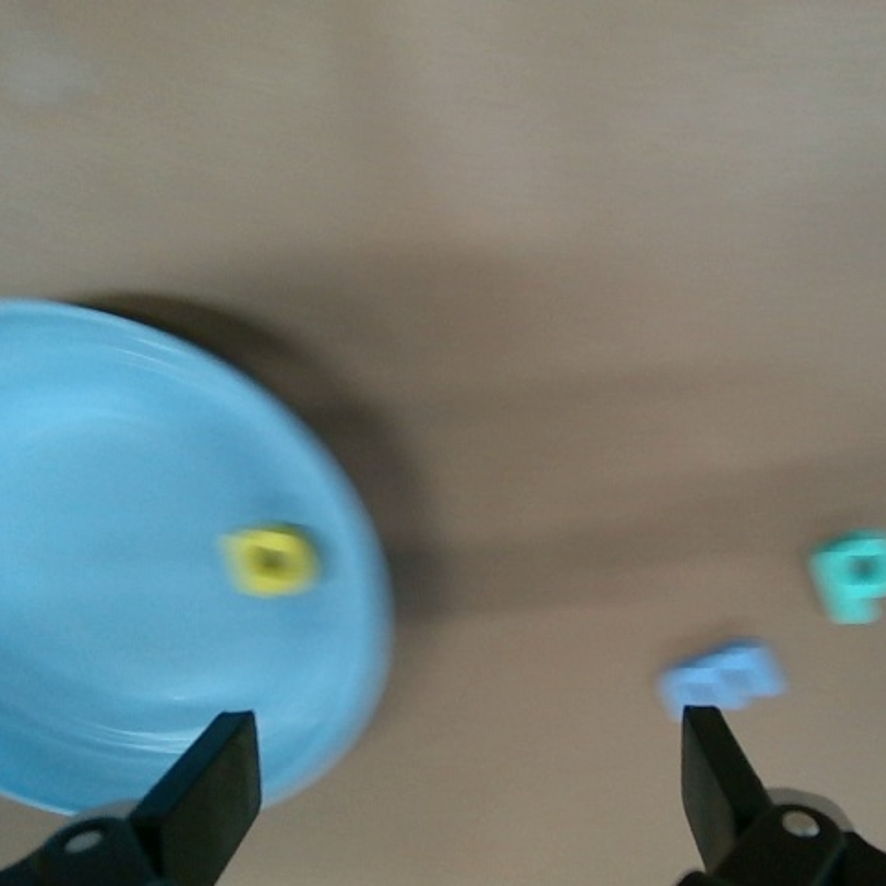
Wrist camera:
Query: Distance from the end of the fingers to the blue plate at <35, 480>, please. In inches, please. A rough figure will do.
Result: Approximately 7 in.
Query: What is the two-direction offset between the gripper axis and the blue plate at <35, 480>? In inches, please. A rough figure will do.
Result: Left 6 in, up 2 in.
